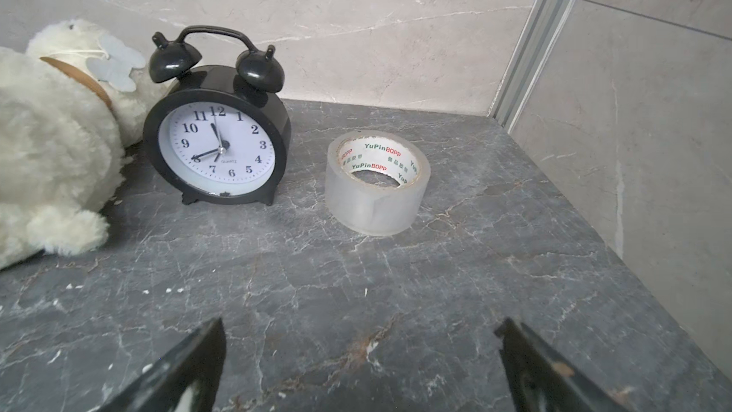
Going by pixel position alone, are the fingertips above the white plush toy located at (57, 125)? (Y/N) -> N
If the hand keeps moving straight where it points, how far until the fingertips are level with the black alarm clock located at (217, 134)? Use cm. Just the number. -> 14.5
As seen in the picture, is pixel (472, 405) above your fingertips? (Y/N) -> N
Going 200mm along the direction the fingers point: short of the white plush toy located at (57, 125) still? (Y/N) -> N
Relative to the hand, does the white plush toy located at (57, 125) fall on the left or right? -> left
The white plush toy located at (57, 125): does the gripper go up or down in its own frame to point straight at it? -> up
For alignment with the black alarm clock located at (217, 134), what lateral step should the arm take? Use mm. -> 118 to the left
